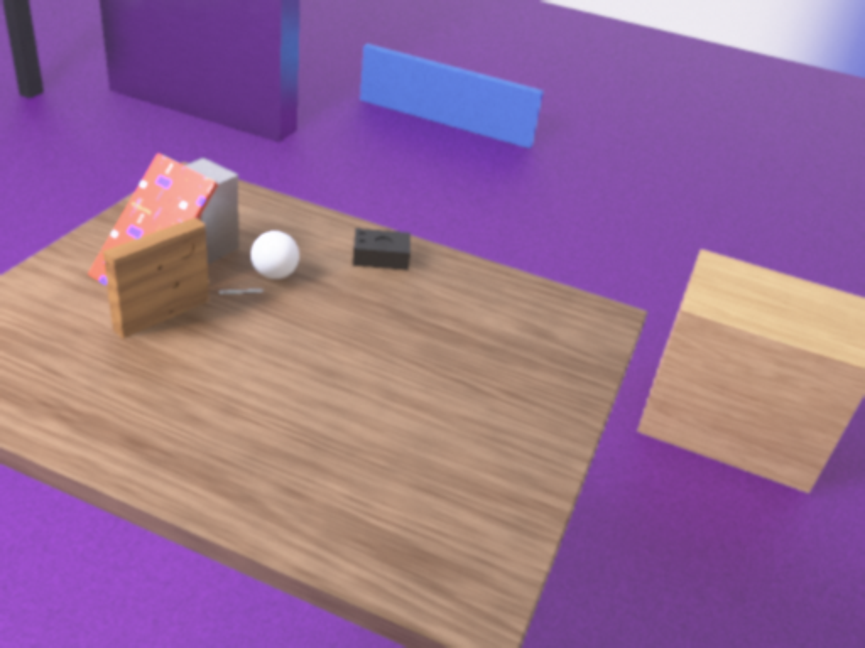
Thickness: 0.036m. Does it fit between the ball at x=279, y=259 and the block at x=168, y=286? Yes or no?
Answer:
yes
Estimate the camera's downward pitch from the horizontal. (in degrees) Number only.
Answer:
37
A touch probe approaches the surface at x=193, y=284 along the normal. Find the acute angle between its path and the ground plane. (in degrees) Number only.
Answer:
0
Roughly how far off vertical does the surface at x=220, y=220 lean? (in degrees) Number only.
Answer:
0
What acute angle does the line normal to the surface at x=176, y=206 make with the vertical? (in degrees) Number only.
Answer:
45
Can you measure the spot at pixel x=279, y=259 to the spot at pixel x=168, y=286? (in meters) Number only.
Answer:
0.138
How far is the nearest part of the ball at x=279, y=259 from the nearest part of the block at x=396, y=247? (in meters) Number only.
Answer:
0.071
